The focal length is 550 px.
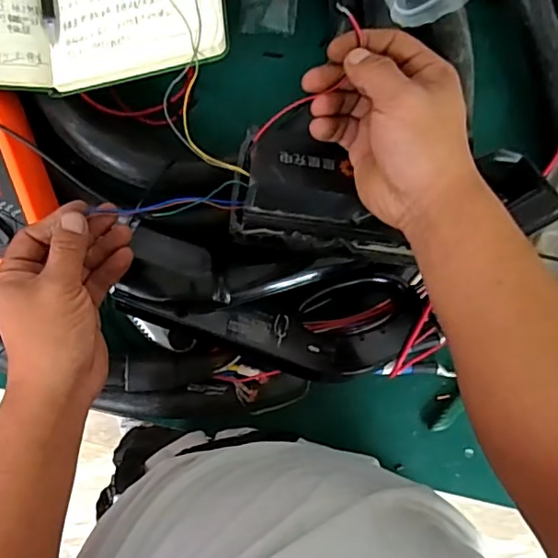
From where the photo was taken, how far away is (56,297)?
1.022ft

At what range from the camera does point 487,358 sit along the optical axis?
34.0 centimetres

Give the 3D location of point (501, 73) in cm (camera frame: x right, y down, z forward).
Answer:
(20.1, -19.3, 60.1)

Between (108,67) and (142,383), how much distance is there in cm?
26.0

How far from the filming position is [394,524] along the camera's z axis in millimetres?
320

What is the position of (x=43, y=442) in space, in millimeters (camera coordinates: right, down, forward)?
(-142, 97, 296)

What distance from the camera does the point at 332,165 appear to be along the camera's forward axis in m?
0.419

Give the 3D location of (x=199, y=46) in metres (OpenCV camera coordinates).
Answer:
(-0.066, -0.171, 0.422)

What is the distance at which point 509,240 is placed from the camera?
351 mm

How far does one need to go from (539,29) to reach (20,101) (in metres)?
0.468

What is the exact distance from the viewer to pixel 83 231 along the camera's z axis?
34.8cm

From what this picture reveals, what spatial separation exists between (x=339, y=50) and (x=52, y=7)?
0.233 m

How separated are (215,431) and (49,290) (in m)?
0.236

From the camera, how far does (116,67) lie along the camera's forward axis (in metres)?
0.434

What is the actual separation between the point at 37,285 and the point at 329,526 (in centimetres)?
22.1

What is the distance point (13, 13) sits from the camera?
0.422 m

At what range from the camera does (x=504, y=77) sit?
59.8cm
